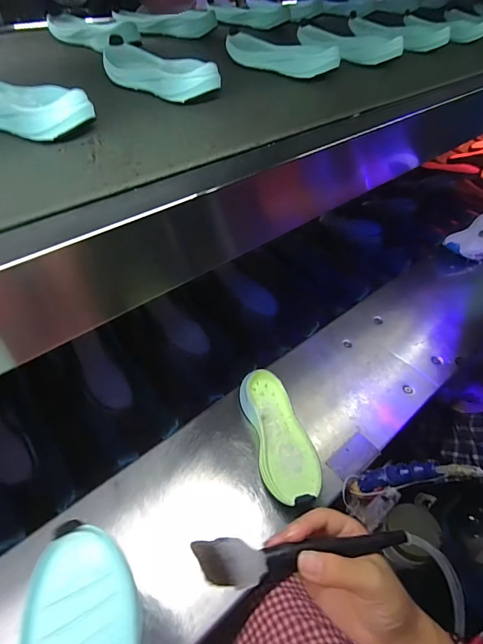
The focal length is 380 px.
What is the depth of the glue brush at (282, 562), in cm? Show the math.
Edges: (191, 552), (406, 542)
True span parallel to the image plane ≈ 15.7 cm
Span in pixels = √((406 - 191)² + (552 - 542)²) = 215 px
Distance from the camera = focal length · true span / span in pixels = 380 · 15.7 / 215 = 27.7 cm
